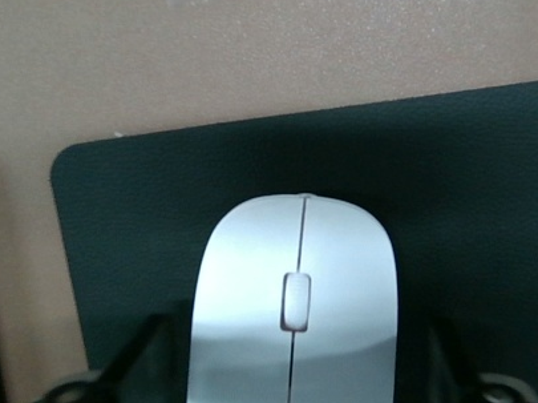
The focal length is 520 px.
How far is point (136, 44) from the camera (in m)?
0.153
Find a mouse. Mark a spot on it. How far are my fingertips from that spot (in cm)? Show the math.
Where the fingertips would meet: at (299, 335), depth ≈ 16.4 cm
Mouse: at (291, 374), depth ≈ 13.9 cm
Forward = object depth - fingertip depth = 13.9 - 16.4 = -2.5 cm
Right of the fingertips ≈ -0.1 cm
Down from the fingertips ≈ 0.1 cm
Distance = sqrt(forward^2 + right^2 + down^2) = sqrt((-2.5)^2 + (-0.1)^2 + 0.1^2) = 2.5 cm
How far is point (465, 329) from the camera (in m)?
0.159
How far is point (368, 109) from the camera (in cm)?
15.3
